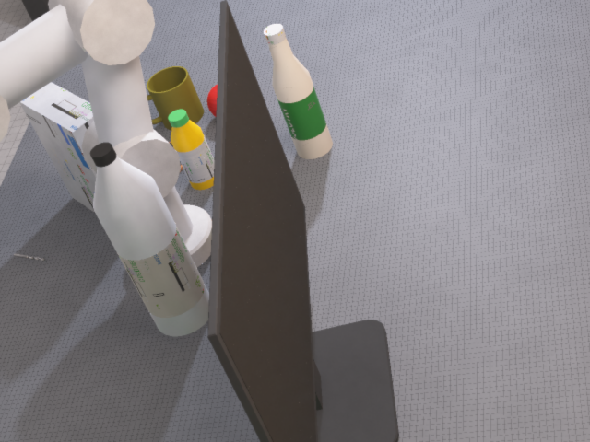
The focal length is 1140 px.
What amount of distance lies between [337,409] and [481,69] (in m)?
0.710

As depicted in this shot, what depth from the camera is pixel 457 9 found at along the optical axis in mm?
2024

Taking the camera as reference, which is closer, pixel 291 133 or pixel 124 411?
pixel 124 411

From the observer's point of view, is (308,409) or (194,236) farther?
(194,236)

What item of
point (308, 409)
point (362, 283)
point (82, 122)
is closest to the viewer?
point (308, 409)

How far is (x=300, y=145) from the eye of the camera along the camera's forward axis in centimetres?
181.3

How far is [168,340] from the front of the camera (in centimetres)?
161.3

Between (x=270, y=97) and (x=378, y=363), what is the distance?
684mm

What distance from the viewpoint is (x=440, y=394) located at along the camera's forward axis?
1.403 metres

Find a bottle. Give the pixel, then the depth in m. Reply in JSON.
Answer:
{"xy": [192, 150], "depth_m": 1.797}

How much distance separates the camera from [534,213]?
1590 millimetres

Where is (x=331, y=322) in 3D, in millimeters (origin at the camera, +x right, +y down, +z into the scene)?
(49, 138, 1546)

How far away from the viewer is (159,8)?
92.36 inches

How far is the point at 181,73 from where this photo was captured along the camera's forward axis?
6.551ft

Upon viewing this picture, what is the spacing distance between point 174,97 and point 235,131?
0.722 meters

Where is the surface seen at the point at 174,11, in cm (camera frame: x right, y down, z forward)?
(-24.5, -42.7, 231.9)

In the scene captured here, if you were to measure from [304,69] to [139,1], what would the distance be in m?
0.355

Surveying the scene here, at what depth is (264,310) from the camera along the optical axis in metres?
1.176
